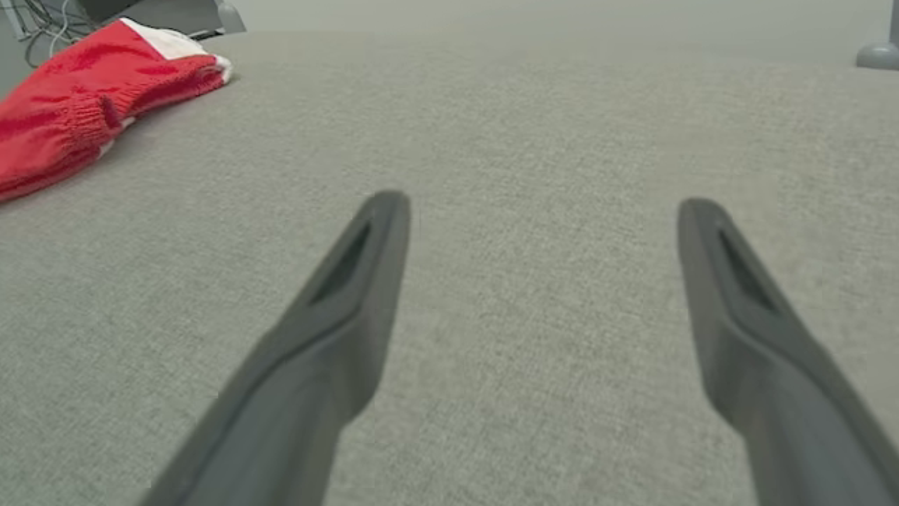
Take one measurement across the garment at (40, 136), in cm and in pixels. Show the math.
True size ≈ 6.2 cm
Opposite edges: (14, 88), (63, 179)
Size in the image = √((63 − 14)² + (179 − 88)²) = 103 px
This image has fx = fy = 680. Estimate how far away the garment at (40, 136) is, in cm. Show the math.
Depth = focal length × true size / size in the image = 680 × 6.2 / 103 = 40.9 cm
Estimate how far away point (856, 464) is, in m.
0.06
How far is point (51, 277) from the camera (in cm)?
32.5
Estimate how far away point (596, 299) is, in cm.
24.7
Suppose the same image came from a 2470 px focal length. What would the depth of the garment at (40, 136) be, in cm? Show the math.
Depth = focal length × true size / size in the image = 2470 × 6.2 / 103 = 148.7 cm
